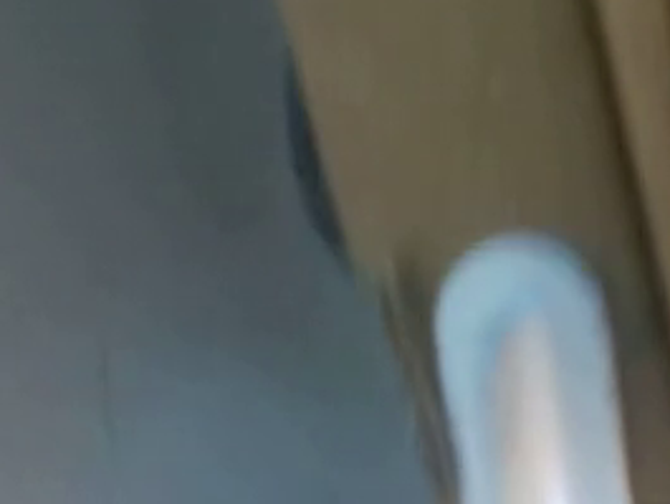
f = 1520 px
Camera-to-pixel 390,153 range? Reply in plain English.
Pixel 390,153 has a depth from the camera of 13.6 cm.
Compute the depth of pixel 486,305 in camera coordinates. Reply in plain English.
Looking through the camera, pixel 486,305 is about 13.2 cm away.
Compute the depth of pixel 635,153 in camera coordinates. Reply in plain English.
In this image, the depth of pixel 635,153 is roughly 12.6 cm.
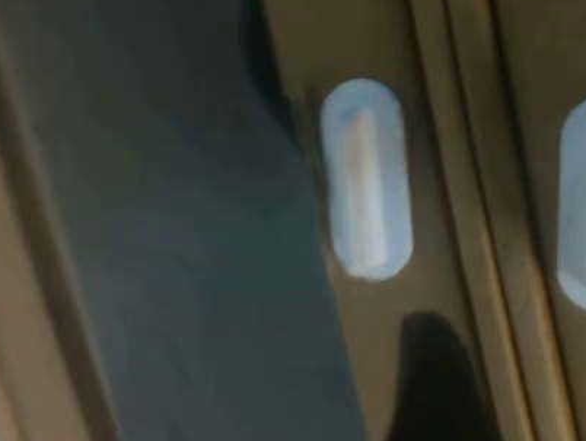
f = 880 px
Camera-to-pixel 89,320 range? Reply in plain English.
Pixel 89,320 has a depth from the camera of 22.0 cm.
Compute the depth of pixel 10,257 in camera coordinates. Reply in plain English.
Looking through the camera, pixel 10,257 is about 22.5 cm away.
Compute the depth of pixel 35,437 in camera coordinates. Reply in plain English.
In this image, the depth of pixel 35,437 is roughly 23.9 cm.
